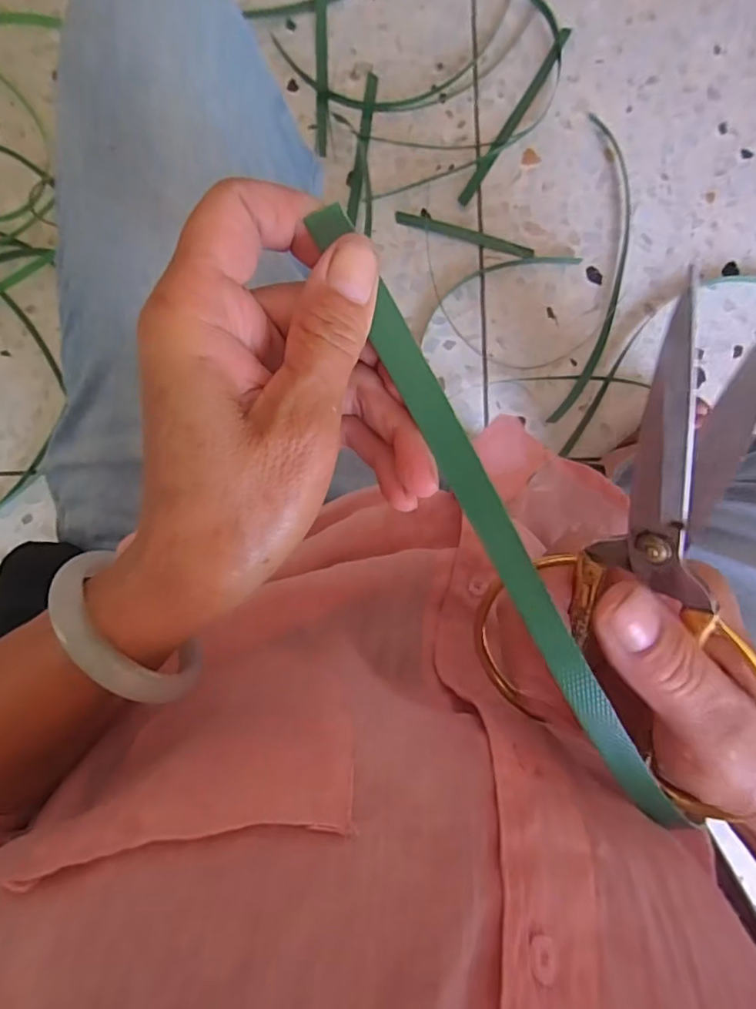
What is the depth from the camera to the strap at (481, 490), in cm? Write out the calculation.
Edge pixels: (315, 212), (663, 827)
True size parallel to the image plane ≈ 23.1 cm
Size in the image = sqrt((663 - 315)^2 + (827 - 212)^2) = 707 px
Focal length ≈ 560 px
Depth = focal length * true size / size in the image = 560 * 23.1 / 707 = 18.3 cm
